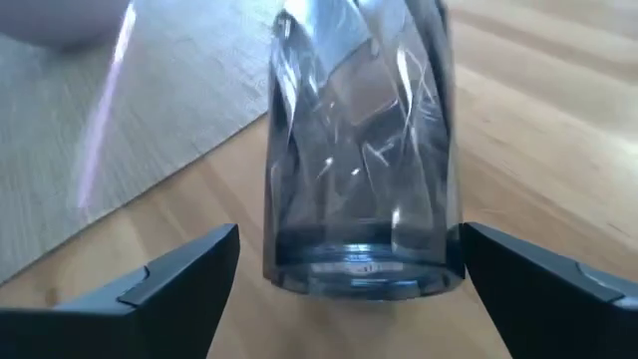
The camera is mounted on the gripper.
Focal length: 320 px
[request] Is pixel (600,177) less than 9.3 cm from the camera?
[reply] no
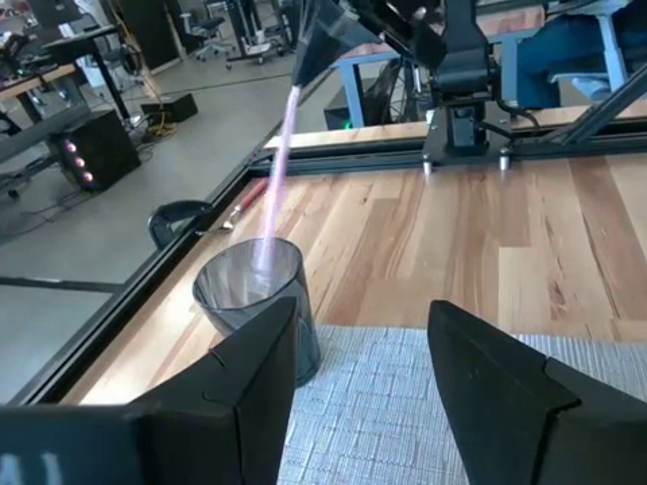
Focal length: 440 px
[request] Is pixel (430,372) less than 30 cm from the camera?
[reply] no
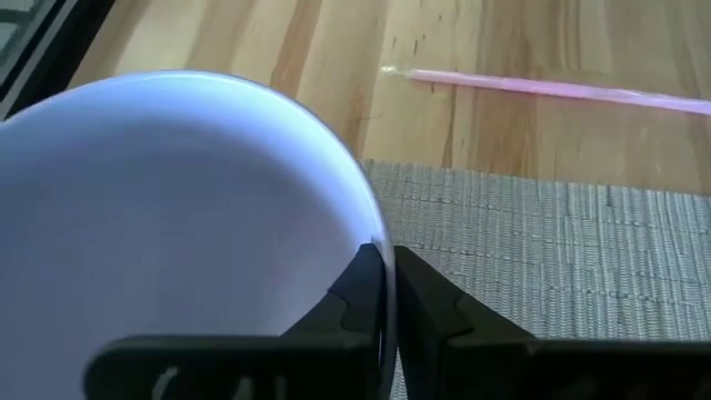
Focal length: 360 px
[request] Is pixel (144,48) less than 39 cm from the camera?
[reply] yes
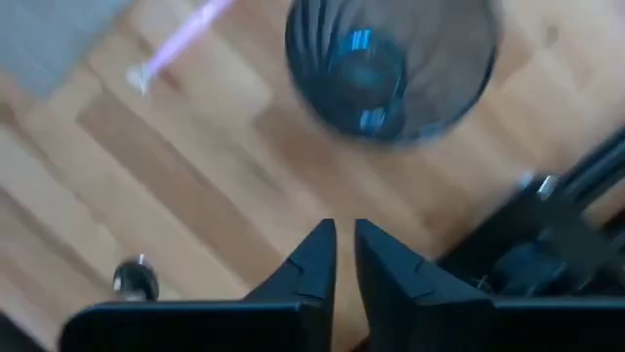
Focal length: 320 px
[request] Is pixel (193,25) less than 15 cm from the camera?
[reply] no
